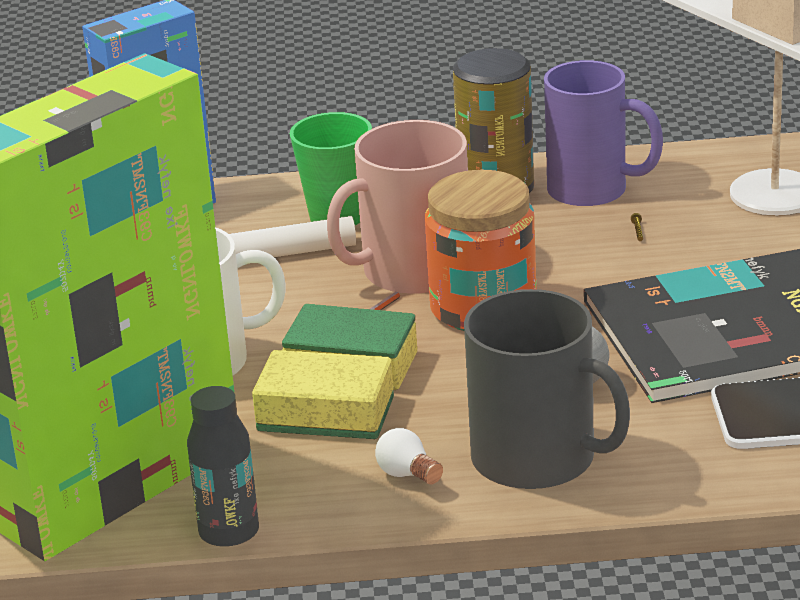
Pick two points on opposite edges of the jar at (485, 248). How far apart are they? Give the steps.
Real span: about 8.3 cm
Opposite edges: (427, 252), (534, 246)
Span in pixels = sqrt((534 - 427)^2 + (252 - 246)^2) = 107 px
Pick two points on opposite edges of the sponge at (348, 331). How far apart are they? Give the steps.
Real span: about 9.6 cm
Opposite edges: (298, 314), (414, 355)
Span in pixels = sqrt((414 - 298)^2 + (355 - 314)^2) = 123 px
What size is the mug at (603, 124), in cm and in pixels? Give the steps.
Real span: about 12.0 cm
Opposite edges: (602, 62), (605, 202)
Span in pixels = sqrt((605 - 602)^2 + (202 - 62)^2) = 140 px
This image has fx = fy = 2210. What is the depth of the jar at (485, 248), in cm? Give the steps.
Depth = focal length * real span / span in pixels = 2210 * 8.3 / 107 = 171.4 cm
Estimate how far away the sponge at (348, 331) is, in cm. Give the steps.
Depth = focal length * real span / span in pixels = 2210 * 9.6 / 123 = 172.5 cm
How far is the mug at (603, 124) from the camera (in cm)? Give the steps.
Depth = focal length * real span / span in pixels = 2210 * 12.0 / 140 = 189.4 cm
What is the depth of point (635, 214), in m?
1.861
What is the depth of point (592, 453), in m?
1.570
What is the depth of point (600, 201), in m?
1.898
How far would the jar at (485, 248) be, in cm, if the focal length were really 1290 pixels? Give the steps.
Depth = focal length * real span / span in pixels = 1290 * 8.3 / 107 = 100.1 cm
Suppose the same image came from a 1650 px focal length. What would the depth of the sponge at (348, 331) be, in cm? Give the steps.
Depth = focal length * real span / span in pixels = 1650 * 9.6 / 123 = 128.8 cm
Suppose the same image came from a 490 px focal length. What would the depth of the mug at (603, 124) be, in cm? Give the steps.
Depth = focal length * real span / span in pixels = 490 * 12.0 / 140 = 42.0 cm
